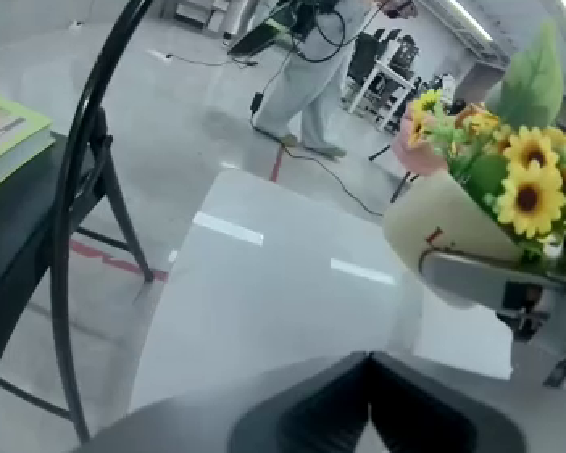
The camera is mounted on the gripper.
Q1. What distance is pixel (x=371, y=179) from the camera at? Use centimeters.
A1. Approximately 167.3 cm

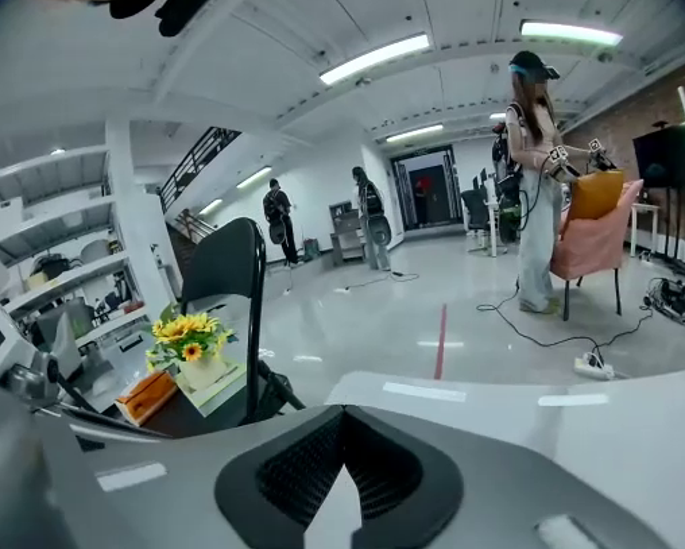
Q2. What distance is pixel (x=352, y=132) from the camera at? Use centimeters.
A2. Approximately 385.1 cm

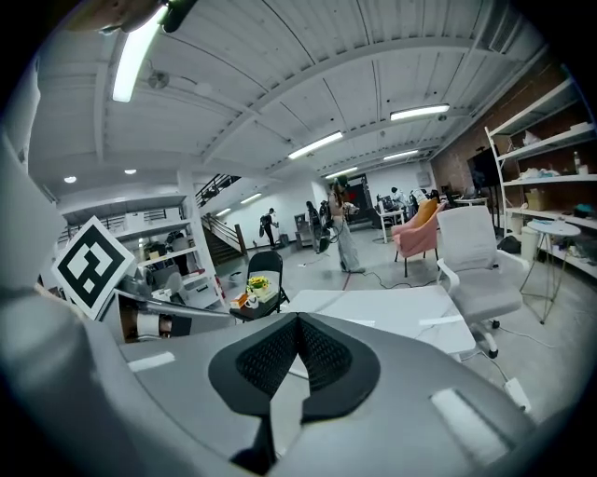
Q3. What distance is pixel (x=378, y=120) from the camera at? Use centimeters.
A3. Approximately 234.0 cm

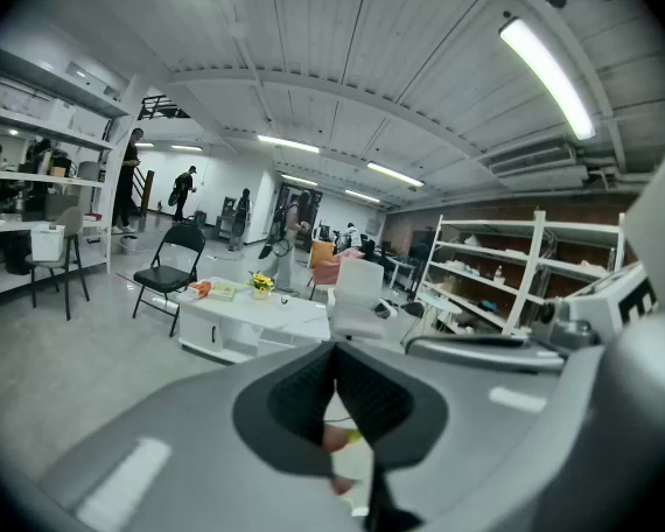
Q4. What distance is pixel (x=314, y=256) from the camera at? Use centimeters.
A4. Approximately 282.9 cm

